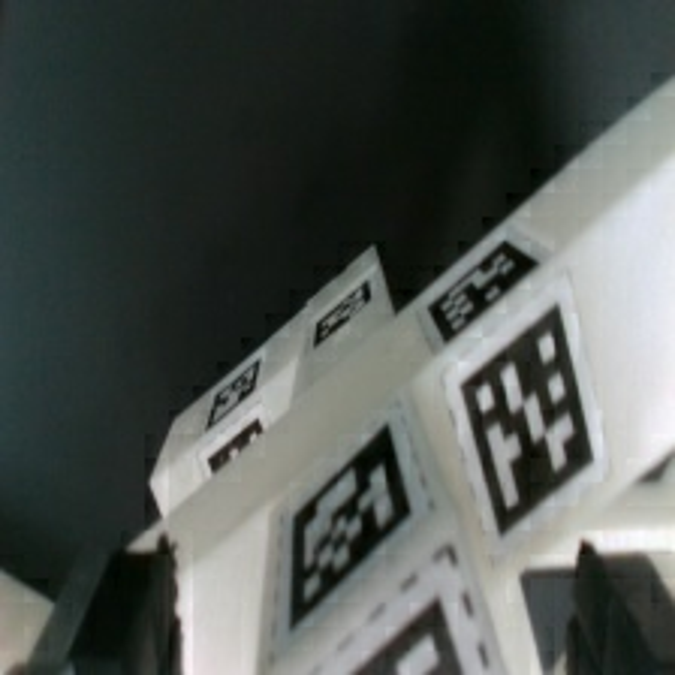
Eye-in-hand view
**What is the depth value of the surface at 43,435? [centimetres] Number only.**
20.0

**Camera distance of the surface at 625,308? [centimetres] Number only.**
9.2

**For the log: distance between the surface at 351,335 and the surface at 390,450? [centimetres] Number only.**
6.0

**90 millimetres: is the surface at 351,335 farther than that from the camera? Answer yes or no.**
yes

